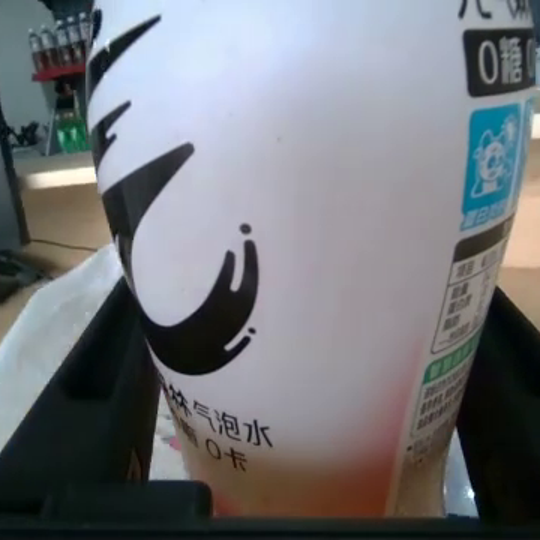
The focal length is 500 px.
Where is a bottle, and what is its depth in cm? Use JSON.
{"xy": [309, 239], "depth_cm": 6.2}
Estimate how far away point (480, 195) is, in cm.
6.4
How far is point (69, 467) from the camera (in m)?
0.069
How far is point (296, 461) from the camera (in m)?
0.079
